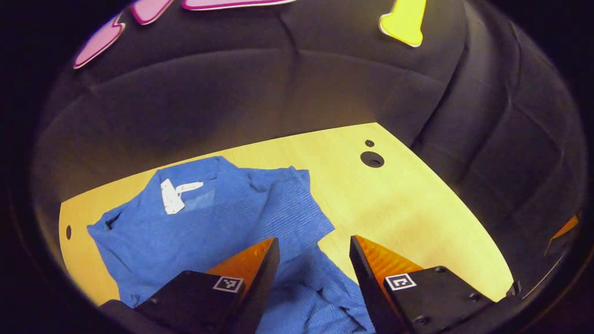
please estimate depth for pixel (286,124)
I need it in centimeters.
Roughly 37.8 cm.
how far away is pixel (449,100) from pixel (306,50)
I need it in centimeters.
Best guess: 62.1 cm.
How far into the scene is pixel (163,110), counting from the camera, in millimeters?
223 mm.
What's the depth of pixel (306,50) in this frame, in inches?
The depth is 9.9 in.
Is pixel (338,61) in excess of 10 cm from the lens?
yes
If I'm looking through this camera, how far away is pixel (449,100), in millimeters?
It's 488 mm away.
